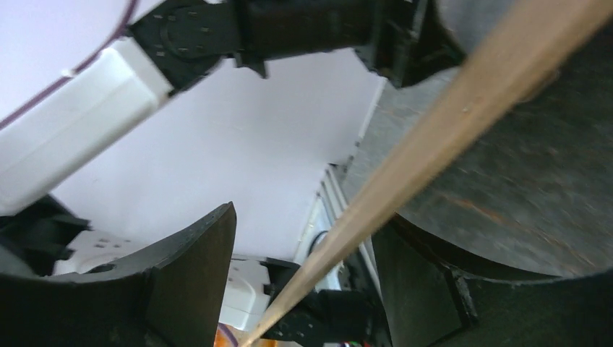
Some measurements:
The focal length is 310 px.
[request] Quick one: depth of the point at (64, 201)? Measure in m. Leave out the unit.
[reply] 0.599
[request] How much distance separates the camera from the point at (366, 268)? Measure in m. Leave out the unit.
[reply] 0.425
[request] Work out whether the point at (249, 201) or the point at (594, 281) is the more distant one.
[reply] point at (249, 201)
